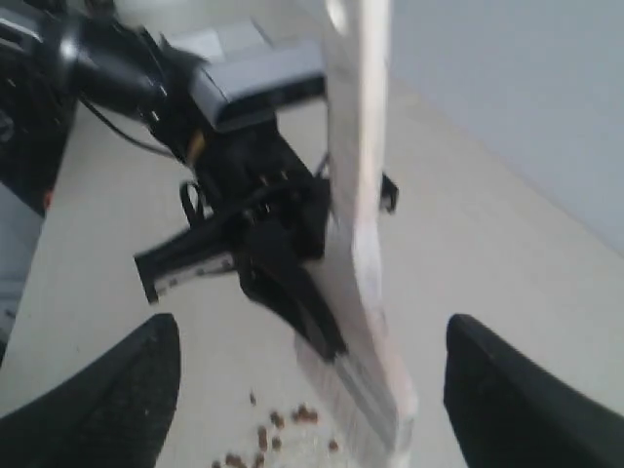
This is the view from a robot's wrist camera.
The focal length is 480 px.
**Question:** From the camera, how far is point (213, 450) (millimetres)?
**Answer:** 437

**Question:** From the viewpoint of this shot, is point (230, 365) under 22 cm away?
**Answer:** No

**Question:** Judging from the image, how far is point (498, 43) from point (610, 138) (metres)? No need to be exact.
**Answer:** 0.21

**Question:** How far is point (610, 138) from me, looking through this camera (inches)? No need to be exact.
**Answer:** 20

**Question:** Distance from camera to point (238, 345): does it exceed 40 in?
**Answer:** No

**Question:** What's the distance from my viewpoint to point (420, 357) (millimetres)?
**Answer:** 477

